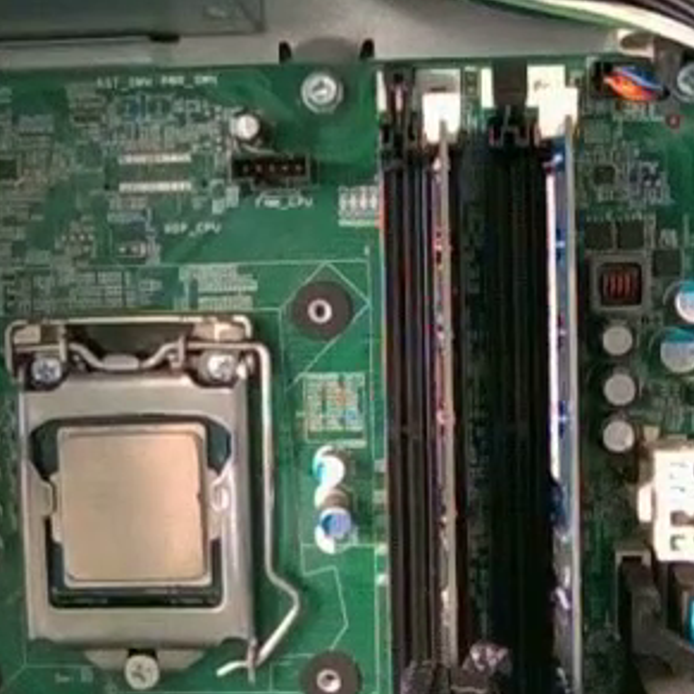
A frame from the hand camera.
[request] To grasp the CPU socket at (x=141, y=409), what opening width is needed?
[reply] 4.9cm
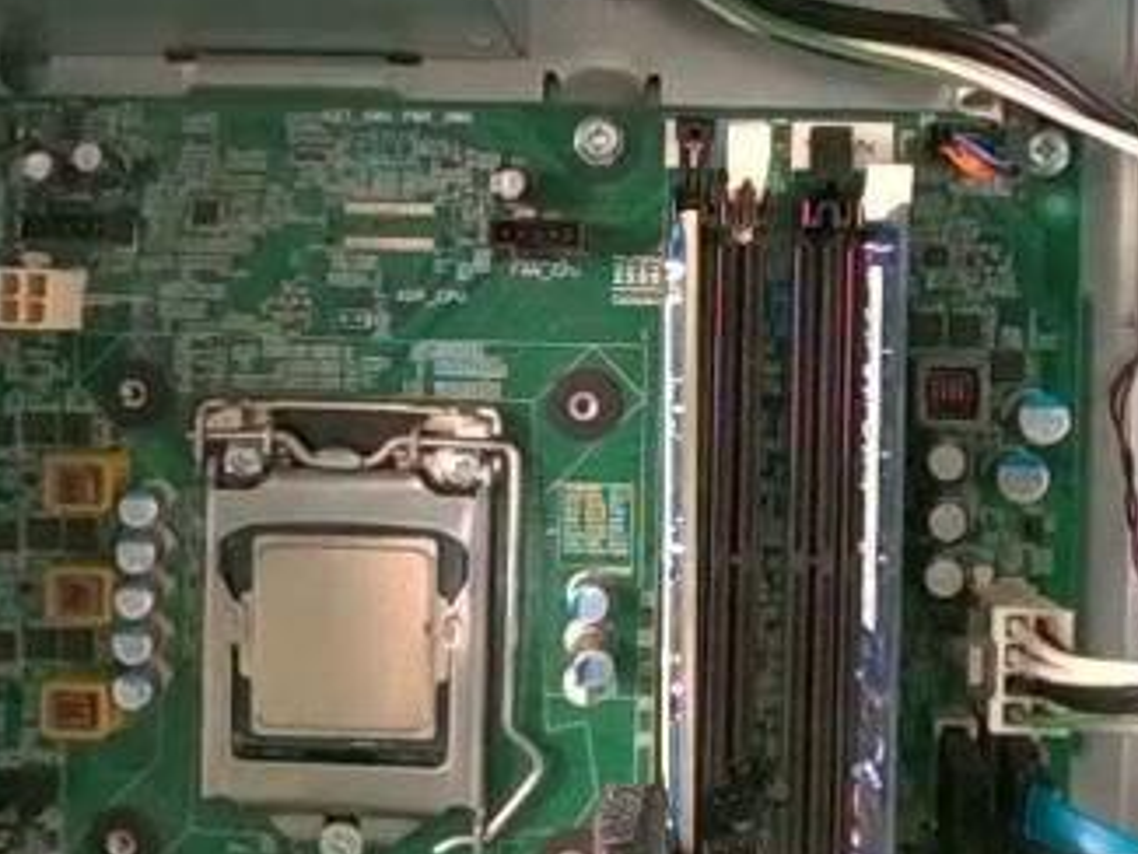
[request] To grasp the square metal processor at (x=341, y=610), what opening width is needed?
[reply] 3.0cm
